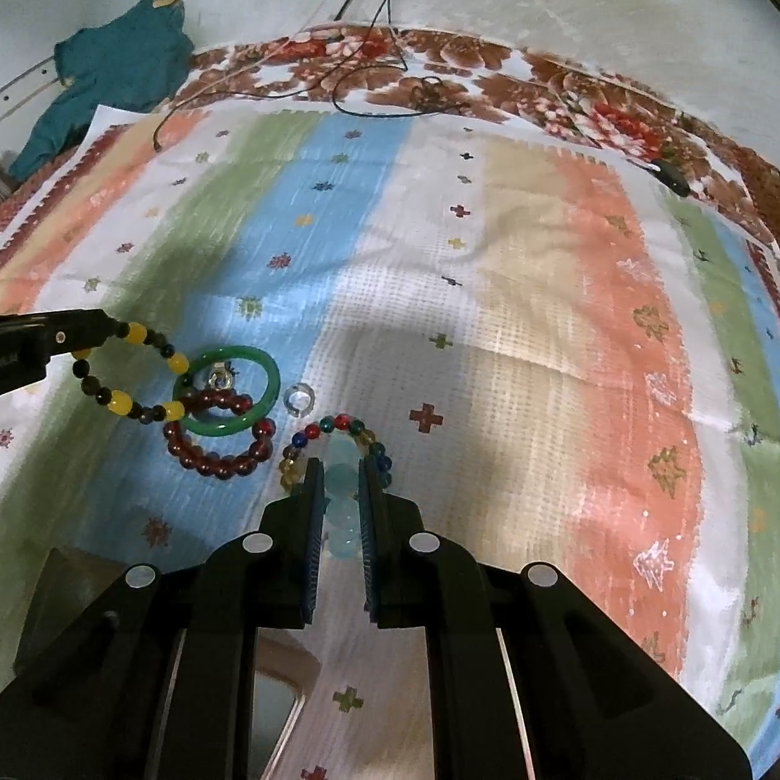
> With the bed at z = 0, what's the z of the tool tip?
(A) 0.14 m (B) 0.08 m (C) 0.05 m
(B) 0.08 m
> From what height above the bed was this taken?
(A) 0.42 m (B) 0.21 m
(B) 0.21 m
